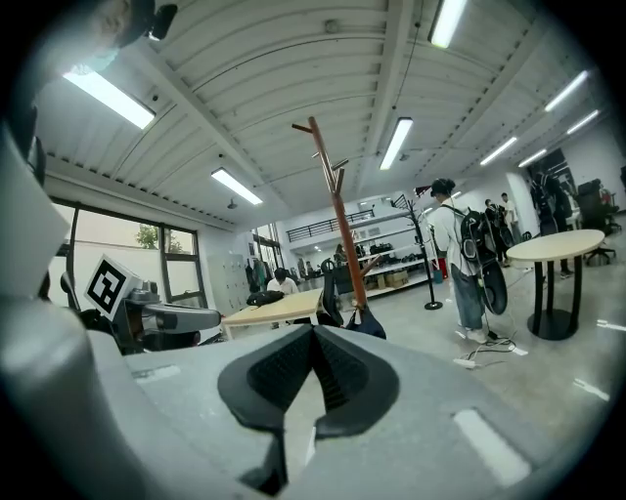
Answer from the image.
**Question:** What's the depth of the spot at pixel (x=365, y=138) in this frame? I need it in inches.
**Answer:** roughly 79.4in

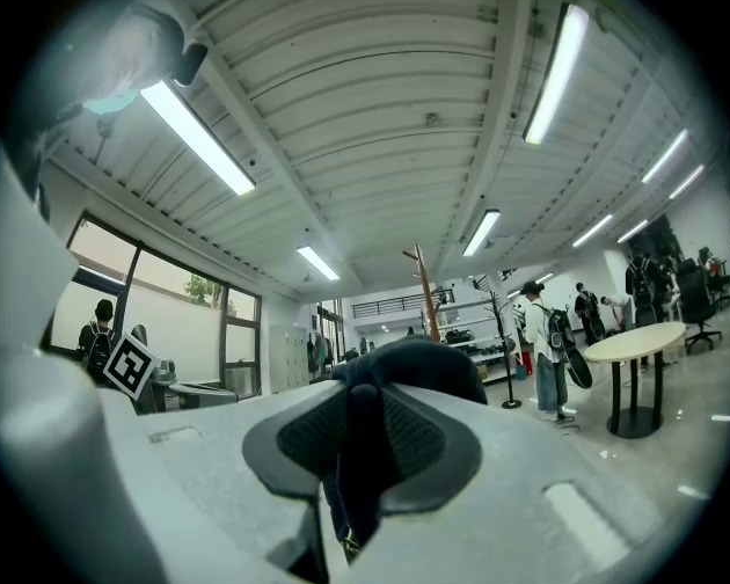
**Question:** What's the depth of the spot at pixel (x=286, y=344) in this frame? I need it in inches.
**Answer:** roughly 132.0in

